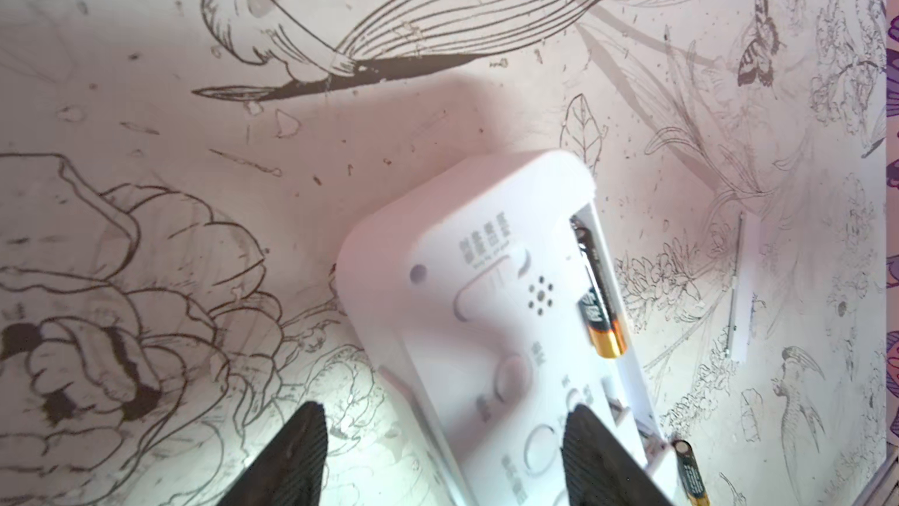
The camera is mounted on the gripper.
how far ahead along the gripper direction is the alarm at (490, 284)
0.7 in.

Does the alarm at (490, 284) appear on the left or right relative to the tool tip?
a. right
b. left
a

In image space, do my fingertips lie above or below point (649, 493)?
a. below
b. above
b

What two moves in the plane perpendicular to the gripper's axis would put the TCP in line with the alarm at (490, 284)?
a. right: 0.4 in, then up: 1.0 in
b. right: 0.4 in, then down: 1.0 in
a

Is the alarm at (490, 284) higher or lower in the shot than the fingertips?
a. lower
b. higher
b

